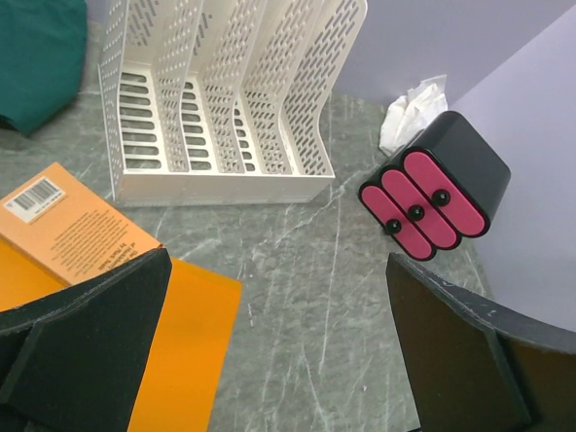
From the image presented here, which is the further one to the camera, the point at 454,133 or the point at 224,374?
the point at 454,133

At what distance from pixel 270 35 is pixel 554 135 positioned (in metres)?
0.628

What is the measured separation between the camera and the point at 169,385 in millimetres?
452

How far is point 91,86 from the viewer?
1.897 ft

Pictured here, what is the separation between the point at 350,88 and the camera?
899 millimetres

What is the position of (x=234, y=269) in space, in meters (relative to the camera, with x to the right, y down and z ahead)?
(-0.078, 0.078, 0.565)

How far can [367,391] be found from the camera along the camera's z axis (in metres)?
0.581

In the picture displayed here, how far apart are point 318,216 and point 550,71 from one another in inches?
24.05

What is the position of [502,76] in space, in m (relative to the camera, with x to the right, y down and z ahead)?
(0.515, -0.335, 0.898)

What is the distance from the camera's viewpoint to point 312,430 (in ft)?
1.688

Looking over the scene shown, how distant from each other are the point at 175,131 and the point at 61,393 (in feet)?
1.680

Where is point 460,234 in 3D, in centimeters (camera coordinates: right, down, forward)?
(30.6, 3.2, 66.7)

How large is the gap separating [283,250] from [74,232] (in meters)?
0.301

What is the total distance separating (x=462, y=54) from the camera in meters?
0.860

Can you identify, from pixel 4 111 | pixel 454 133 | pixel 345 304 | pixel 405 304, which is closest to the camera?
pixel 405 304

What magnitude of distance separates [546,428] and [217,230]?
54.0cm

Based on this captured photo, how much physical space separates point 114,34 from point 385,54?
1.850ft

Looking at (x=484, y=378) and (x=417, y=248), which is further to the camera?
(x=417, y=248)

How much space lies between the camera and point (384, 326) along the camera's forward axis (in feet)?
2.145

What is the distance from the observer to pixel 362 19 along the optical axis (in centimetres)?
54.7

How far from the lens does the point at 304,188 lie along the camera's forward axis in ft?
2.064

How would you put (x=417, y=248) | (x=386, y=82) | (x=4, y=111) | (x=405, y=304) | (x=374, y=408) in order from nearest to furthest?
1. (x=405, y=304)
2. (x=4, y=111)
3. (x=374, y=408)
4. (x=417, y=248)
5. (x=386, y=82)

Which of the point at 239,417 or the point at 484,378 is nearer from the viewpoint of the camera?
the point at 484,378
